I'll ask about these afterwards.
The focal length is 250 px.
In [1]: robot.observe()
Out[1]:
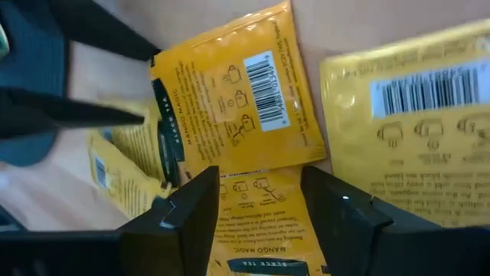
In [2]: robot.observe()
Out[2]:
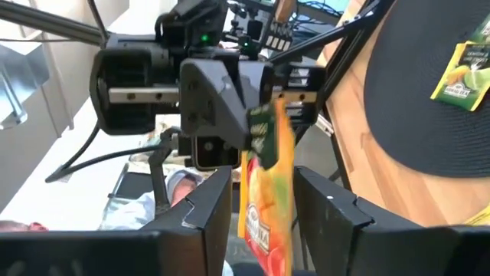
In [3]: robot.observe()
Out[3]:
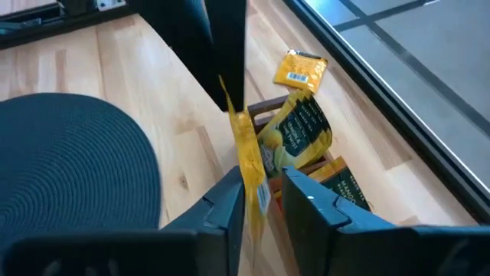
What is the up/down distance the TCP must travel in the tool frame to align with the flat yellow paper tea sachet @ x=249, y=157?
Up: 0.4 inches.
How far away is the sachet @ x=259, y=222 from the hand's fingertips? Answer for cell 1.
1.0 inches.
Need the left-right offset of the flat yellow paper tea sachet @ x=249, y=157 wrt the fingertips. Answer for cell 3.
Left: 0.3 inches.
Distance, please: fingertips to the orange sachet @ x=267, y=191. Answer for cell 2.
0.2 inches.
